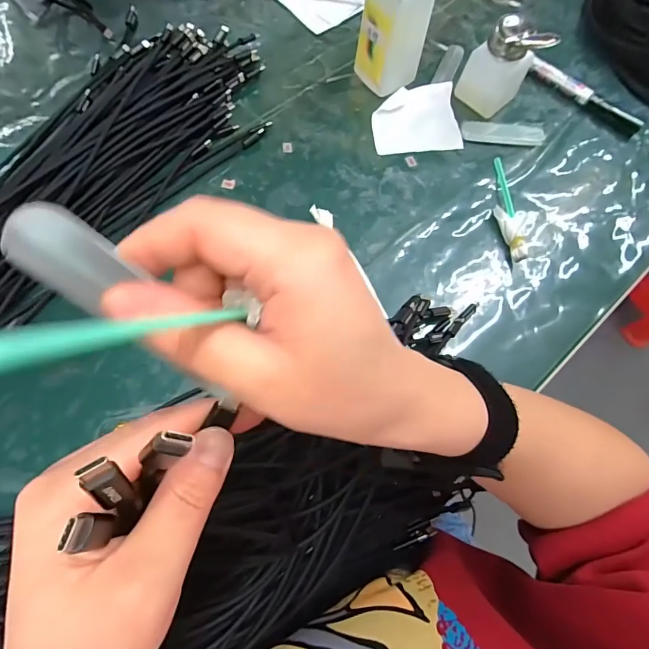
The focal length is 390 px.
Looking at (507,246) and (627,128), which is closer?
(507,246)

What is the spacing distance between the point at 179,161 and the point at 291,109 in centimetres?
13.5

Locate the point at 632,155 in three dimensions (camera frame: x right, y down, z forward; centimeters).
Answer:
(34.6, -19.0, 44.2)

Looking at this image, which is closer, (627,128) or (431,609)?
(431,609)

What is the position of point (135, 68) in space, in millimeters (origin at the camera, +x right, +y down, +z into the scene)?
(-201, -272, 417)

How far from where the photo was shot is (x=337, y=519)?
0.873 ft

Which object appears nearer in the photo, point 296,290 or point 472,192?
point 296,290

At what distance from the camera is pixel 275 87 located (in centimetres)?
44.4

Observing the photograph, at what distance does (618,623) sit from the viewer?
17.0 cm

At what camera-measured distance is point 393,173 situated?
1.337 feet

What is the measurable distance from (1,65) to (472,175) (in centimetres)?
53.2

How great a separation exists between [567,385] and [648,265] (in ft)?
4.35

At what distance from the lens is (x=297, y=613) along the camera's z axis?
0.26 meters

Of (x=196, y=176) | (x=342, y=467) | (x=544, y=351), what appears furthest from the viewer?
(x=196, y=176)

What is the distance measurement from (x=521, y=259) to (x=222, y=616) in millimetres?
374

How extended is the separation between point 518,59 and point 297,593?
1.685ft

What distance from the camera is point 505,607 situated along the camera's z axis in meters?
0.22

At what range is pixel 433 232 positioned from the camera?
389 millimetres

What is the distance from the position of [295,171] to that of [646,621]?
40.4cm

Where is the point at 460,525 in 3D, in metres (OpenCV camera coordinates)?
(0.176, 0.261, 0.510)

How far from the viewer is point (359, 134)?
422 millimetres

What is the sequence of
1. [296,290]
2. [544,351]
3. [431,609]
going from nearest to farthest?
[296,290] → [431,609] → [544,351]

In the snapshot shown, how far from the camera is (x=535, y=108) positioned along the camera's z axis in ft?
1.47
